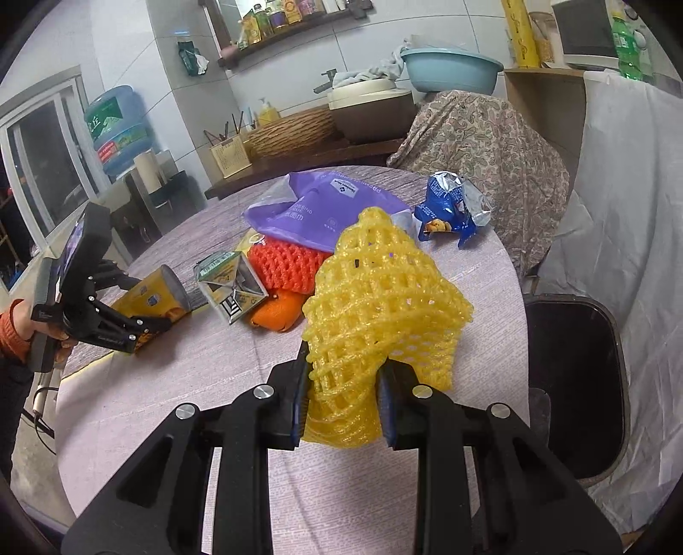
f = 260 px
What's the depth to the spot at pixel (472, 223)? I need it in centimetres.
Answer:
22 cm.
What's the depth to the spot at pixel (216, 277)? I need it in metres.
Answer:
0.18 m.
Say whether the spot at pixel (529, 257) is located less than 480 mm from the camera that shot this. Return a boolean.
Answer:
False
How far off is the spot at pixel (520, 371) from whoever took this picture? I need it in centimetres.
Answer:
13 cm.
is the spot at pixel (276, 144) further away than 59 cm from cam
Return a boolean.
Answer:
True
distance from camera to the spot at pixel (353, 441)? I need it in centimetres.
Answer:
9 cm.
